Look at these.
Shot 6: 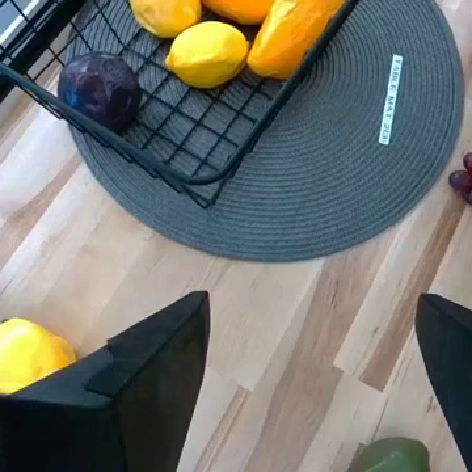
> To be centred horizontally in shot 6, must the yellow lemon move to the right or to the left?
right
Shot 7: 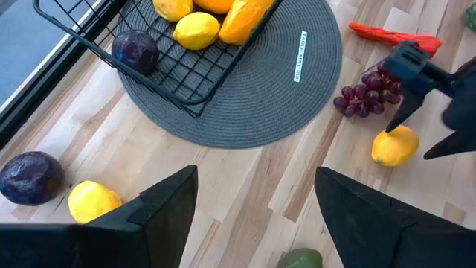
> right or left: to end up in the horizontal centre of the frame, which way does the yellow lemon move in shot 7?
right
